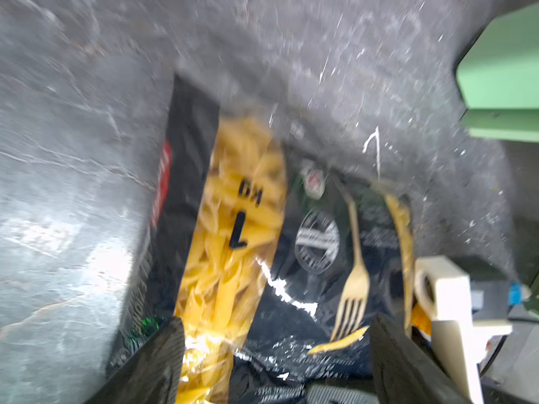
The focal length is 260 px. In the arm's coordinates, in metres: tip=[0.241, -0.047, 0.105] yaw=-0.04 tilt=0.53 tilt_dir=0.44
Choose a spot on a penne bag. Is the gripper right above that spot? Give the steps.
Penne bag: at (260, 241)
Spot straight below the gripper: (239, 279)
Offset right in the picture ≈ 0.012 m
Offset up in the picture ≈ 0.016 m
Picture right, in the arm's axes = (cos(yaw), sin(yaw)) = (cos(-0.04), sin(-0.04)) = (0.999, -0.040)
Picture up, in the arm's axes = (-sin(yaw), cos(yaw)) = (0.040, 0.999)
Move = offset right × picture right + offset up × picture up = 0.012 × (0.999, -0.040) + 0.016 × (0.040, 0.999) = (0.013, 0.016) m
Goal = tip + move = (0.241, -0.047) + (0.013, 0.016) = (0.254, -0.031) m
Length of the move = √(0.013² + 0.016²) = 0.021 m
Lined up (within 0.02 m)? 0.021 ≥ 0.02, so no
